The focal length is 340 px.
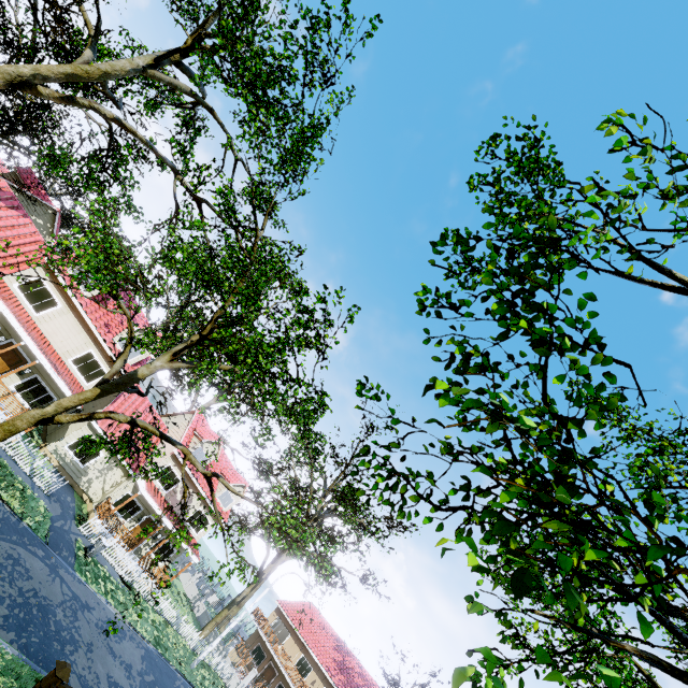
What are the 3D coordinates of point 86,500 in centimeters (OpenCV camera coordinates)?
(-1786, 1085, 2386)

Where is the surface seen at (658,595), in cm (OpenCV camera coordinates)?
(161, 129, 176)

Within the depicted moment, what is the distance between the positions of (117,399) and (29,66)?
1967 cm

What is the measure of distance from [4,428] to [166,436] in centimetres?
335

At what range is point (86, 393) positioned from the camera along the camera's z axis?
345 inches

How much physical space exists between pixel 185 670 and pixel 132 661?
783 centimetres

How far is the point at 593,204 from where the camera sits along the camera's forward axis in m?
9.75

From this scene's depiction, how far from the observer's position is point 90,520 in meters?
20.4

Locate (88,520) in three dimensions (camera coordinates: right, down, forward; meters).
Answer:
(-15.13, 10.48, 20.39)

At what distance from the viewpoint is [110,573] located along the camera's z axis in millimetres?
20453

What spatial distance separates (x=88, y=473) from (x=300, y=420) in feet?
72.9

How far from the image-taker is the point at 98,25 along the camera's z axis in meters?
20.3

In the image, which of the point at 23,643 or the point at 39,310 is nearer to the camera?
the point at 23,643

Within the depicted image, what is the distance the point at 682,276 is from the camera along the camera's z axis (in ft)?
31.1

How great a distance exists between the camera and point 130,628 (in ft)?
61.5

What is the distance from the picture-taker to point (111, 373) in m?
9.63

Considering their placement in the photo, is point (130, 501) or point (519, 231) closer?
point (519, 231)

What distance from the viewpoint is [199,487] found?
2744 centimetres

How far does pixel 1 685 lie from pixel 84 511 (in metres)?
16.0

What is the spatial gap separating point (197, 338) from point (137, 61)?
1974 cm

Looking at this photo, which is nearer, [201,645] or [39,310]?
[39,310]

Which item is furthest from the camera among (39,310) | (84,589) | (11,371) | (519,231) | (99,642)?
(39,310)

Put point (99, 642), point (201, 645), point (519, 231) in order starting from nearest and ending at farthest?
point (519, 231) → point (99, 642) → point (201, 645)
